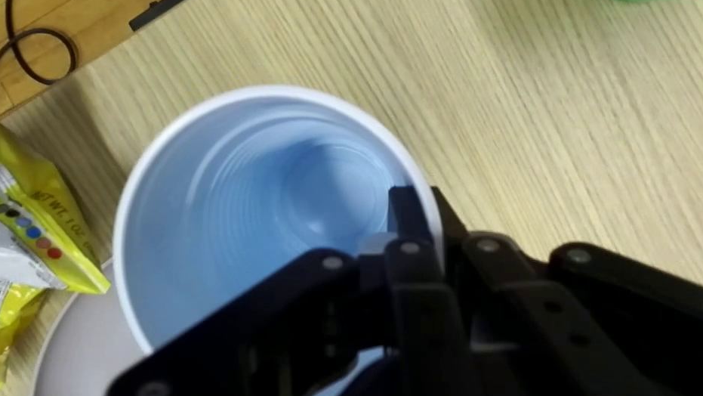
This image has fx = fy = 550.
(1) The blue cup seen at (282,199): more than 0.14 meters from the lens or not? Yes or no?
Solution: Yes
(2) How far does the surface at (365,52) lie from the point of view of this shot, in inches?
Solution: About 11.1 inches.
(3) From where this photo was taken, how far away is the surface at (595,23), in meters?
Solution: Close to 0.277 meters.
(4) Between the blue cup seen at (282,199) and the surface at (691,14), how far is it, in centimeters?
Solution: ~21.8 centimeters
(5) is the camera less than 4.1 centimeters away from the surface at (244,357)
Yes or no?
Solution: No
